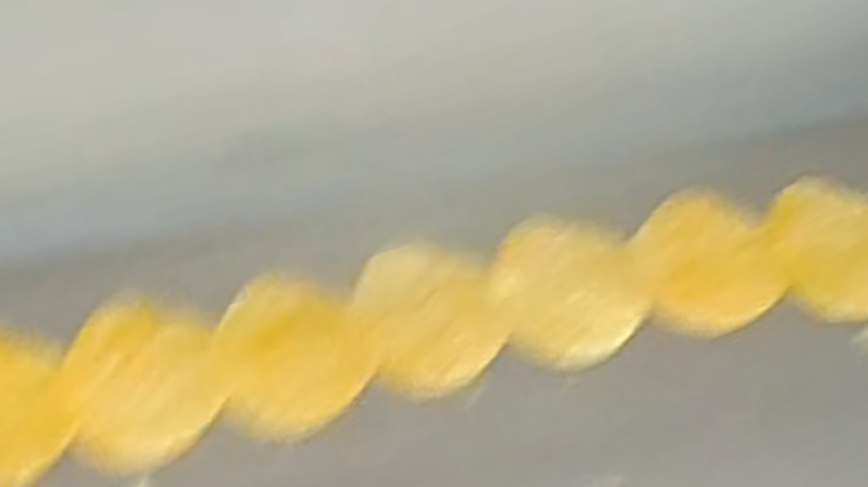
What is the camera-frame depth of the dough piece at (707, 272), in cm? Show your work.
Edges: (678, 194), (732, 332)
Real size across the view ≈ 7.8 cm
Size in pixels = sqrt((732 - 678)^2 + (332 - 194)^2) = 148 px
Focal length ≈ 1330 px
Distance = focal length * real size / size in pixels = 1330 * 7.8 / 148 = 70.1 cm
